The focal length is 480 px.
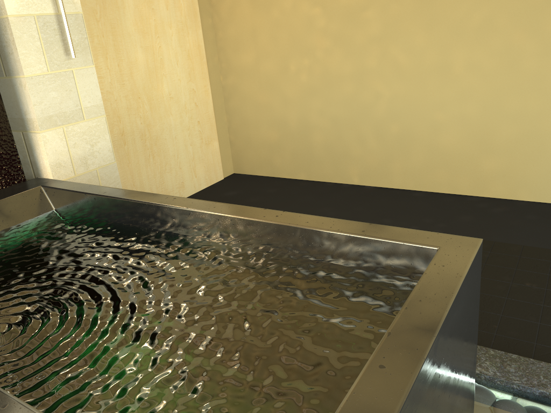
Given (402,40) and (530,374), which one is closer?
(530,374)

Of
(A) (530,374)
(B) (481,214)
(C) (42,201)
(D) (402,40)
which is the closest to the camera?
(A) (530,374)

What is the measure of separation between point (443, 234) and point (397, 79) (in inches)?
97.9

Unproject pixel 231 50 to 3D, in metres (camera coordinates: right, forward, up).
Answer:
(-0.40, 4.31, 1.34)

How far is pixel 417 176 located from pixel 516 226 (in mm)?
910

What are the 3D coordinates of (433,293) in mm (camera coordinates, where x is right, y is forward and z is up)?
(360, 1087, -216)

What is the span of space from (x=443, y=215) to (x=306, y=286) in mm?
2208

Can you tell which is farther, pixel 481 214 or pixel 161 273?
pixel 481 214

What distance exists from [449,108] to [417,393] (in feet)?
9.74

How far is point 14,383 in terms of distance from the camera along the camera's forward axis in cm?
112

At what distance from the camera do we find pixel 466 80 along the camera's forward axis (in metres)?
3.34

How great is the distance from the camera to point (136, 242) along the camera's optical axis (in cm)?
182

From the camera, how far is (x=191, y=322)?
1.28 m

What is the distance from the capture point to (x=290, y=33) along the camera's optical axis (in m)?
3.94

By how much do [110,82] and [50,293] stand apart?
2288 millimetres

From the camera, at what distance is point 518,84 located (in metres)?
3.18

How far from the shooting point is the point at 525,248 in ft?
9.05

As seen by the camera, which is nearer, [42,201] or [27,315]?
[27,315]

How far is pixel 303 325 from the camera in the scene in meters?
1.22

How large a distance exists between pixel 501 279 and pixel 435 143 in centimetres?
141

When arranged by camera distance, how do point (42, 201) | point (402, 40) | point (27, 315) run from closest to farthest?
point (27, 315) < point (42, 201) < point (402, 40)

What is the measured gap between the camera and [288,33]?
13.0ft

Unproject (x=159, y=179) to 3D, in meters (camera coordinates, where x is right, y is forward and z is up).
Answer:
(-0.96, 3.94, 0.16)
